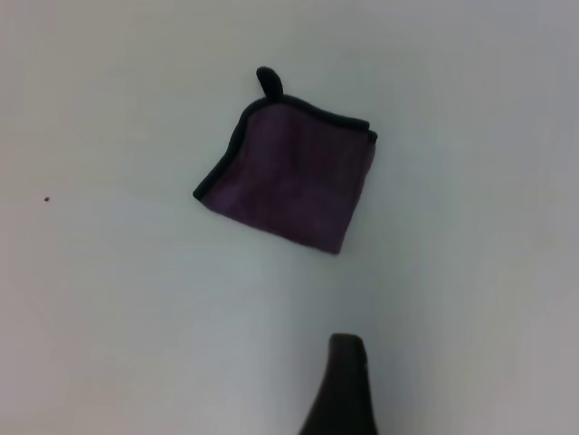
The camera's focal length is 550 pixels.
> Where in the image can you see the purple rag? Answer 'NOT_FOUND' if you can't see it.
(290, 171)
